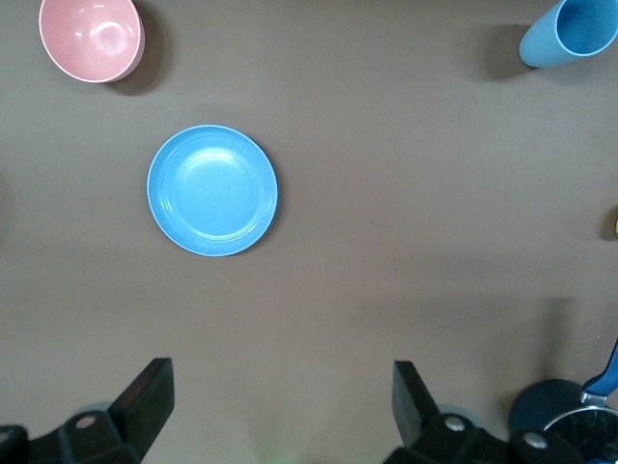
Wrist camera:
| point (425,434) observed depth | 10 centimeters |
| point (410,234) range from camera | 59 centimeters |
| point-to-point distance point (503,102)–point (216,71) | 43 centimeters |
